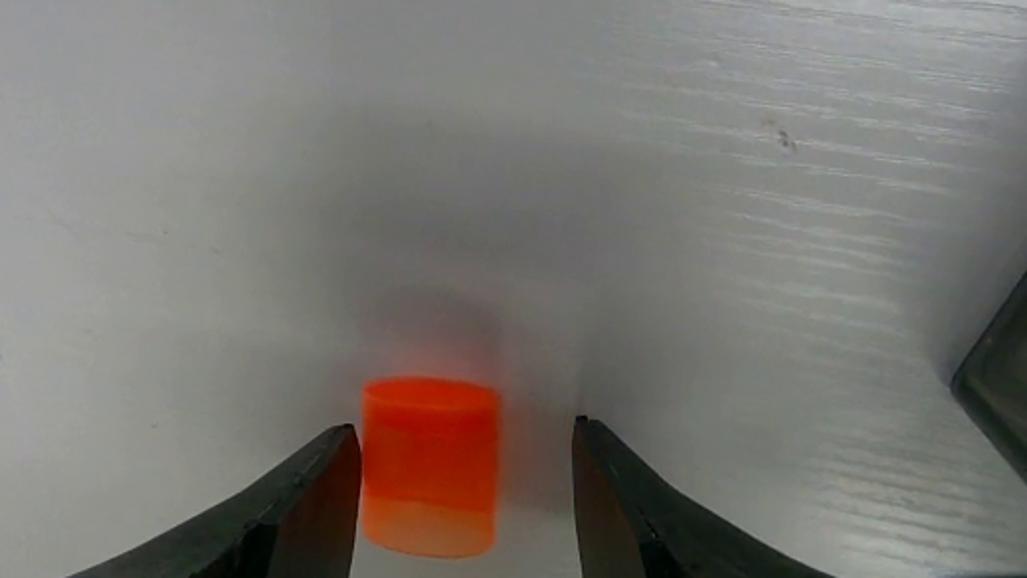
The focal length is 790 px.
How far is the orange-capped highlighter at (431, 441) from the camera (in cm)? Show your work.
Real span ≈ 3.4 cm
Edge pixels: (431, 379), (431, 555)
Span in the image = 555 - 379 = 176 px
Distance = focal length × real span / span in the image = 790 × 3.4 / 176 = 15.3 cm
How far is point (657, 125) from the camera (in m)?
0.135
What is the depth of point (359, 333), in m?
0.156
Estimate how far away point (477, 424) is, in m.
0.146
